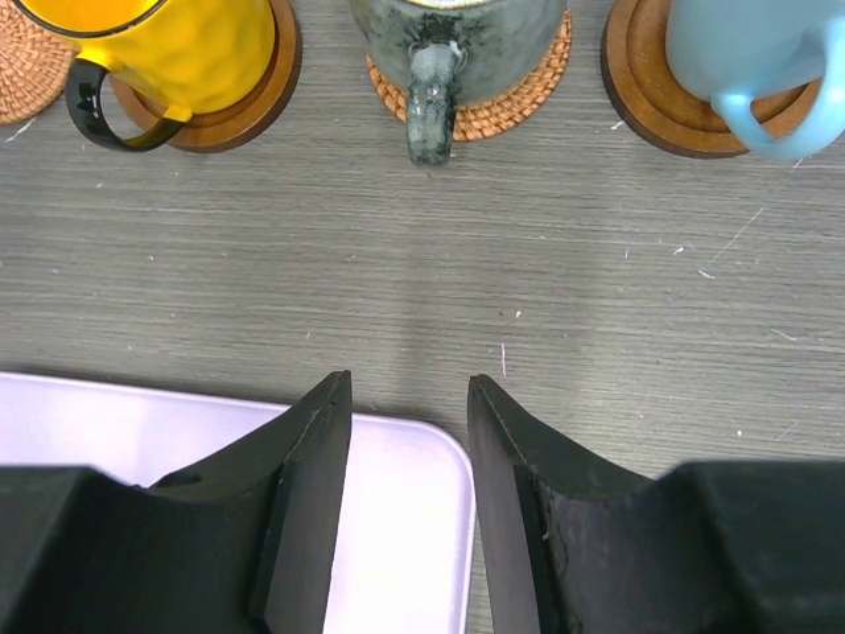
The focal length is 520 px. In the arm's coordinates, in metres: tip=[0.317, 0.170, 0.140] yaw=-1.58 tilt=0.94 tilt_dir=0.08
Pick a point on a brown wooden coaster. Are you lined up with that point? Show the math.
Brown wooden coaster: at (227, 128)
Going straight down, the gripper lands at: (441, 371)
Error right in the image ≈ -0.114 m
Error up in the image ≈ 0.130 m
Image right, in the arm's axes = (cos(yaw), sin(yaw)) = (cos(-1.58), sin(-1.58)) = (-0.009, -1.000)
Image up, in the arm's axes = (-sin(yaw), cos(yaw)) = (1.000, -0.009)
Move = error right × image right + error up × image up = -0.114 × (-0.009, -1.000) + 0.130 × (1.000, -0.009) = (0.131, 0.113) m
New position = tip + move = (0.317, 0.170) + (0.131, 0.113) = (0.448, 0.283) m
Length of the move = √(0.131² + 0.113²) = 0.173 m
Lined up (within 0.02 m)? 0.173 ≥ 0.02, so no
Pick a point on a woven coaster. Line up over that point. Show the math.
Woven coaster: at (485, 119)
Going straight down, the gripper lands at: (441, 371)
Error right in the image ≈ 0.024 m
Error up in the image ≈ 0.130 m
Image right, in the arm's axes = (cos(yaw), sin(yaw)) = (cos(-1.58), sin(-1.58)) = (-0.009, -1.000)
Image up, in the arm's axes = (-sin(yaw), cos(yaw)) = (1.000, -0.009)
Move = error right × image right + error up × image up = 0.024 × (-0.009, -1.000) + 0.130 × (1.000, -0.009) = (0.130, -0.025) m
New position = tip + move = (0.317, 0.170) + (0.130, -0.025) = (0.447, 0.145) m
Length of the move = √(0.130² + (-0.025)²) = 0.132 m
Already lined up (within 0.02 m)? 0.132 ≥ 0.02, so no
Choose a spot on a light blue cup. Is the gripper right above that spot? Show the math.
Light blue cup: at (734, 52)
Going straight down, the gripper lands at: (441, 371)
Error right in the image ≈ 0.119 m
Error up in the image ≈ 0.125 m
Image right, in the arm's axes = (cos(yaw), sin(yaw)) = (cos(-1.58), sin(-1.58)) = (-0.009, -1.000)
Image up, in the arm's axes = (-sin(yaw), cos(yaw)) = (1.000, -0.009)
Move = error right × image right + error up × image up = 0.119 × (-0.009, -1.000) + 0.125 × (1.000, -0.009) = (0.124, -0.120) m
New position = tip + move = (0.317, 0.170) + (0.124, -0.120) = (0.441, 0.050) m
Length of the move = √(0.124² + (-0.120)²) = 0.173 m
Lined up (within 0.02 m)? 0.173 ≥ 0.02, so no
